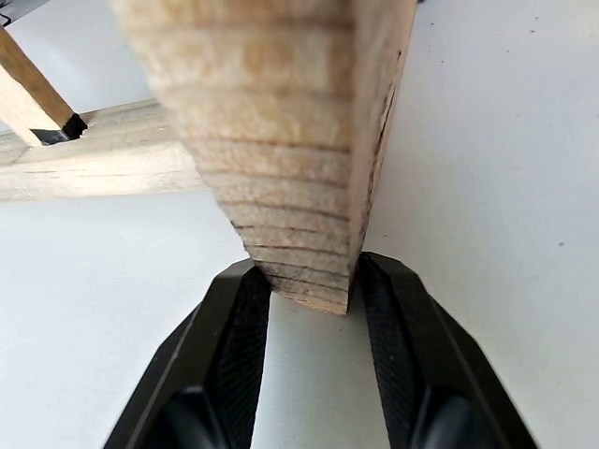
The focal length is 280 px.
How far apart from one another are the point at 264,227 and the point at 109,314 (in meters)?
0.089

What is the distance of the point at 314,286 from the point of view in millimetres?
83

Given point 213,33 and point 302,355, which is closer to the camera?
point 213,33

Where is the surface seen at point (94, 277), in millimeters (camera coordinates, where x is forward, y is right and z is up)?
(121, -91, -15)

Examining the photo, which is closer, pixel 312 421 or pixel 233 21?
pixel 233 21

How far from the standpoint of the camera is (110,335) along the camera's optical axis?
0.351 ft

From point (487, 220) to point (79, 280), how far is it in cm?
16.7

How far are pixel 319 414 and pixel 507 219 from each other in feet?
0.302

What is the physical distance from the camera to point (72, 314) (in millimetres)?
115

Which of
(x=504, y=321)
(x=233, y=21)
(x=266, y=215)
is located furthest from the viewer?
(x=504, y=321)

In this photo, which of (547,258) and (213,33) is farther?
(547,258)

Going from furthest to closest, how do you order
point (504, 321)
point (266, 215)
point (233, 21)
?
point (504, 321) > point (266, 215) > point (233, 21)

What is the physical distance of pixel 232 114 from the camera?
0.049 m

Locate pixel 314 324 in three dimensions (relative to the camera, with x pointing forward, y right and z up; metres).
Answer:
(0.094, 0.002, -0.027)

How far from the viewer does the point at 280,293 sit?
94mm

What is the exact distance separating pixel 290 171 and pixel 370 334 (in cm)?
5.5

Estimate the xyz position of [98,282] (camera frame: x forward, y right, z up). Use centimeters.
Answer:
(12.0, -8.8, -1.7)

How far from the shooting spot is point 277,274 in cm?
8.1

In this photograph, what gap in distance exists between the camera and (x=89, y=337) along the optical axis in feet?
0.356

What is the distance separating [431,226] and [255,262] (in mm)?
67

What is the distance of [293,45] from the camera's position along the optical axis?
0.132ft

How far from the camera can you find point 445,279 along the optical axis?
3.70 inches

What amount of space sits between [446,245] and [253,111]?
8.2 centimetres
